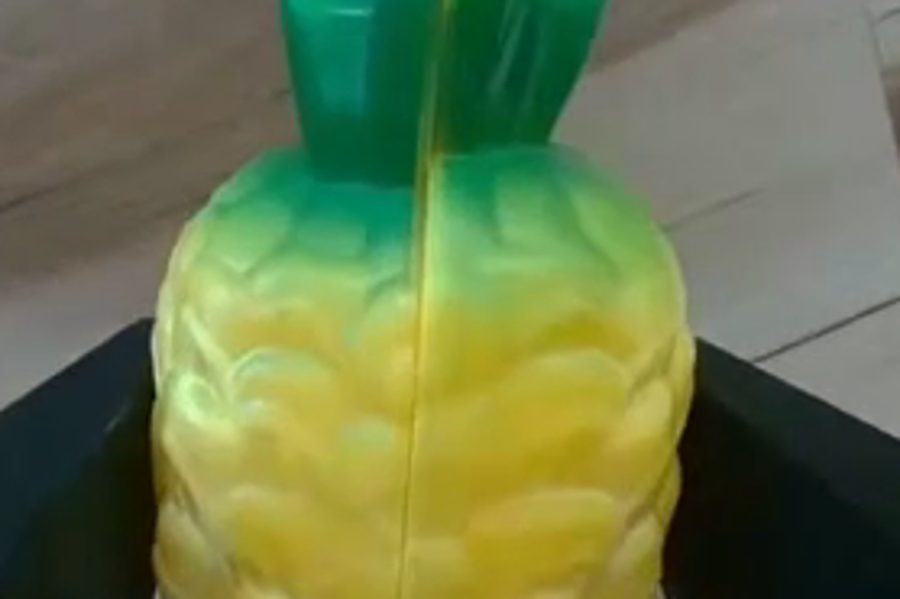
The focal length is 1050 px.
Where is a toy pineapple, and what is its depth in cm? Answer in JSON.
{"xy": [419, 406], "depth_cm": 7.5}
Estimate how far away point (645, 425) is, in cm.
7.9
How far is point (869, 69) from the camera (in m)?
0.107
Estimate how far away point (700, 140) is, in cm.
10.9
